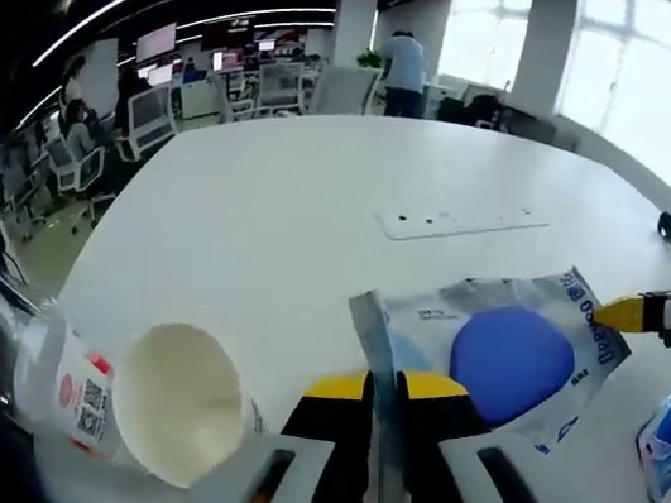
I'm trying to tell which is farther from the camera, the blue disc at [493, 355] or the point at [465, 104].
The point at [465, 104].
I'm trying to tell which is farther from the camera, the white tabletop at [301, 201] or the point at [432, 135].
The point at [432, 135].
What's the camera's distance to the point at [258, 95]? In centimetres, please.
Roughly 229.8 cm.
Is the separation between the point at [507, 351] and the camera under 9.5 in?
Yes.
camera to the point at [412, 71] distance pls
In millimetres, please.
Roughly 2220 mm.
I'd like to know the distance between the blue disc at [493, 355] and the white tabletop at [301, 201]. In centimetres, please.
Roughly 28.4 cm.
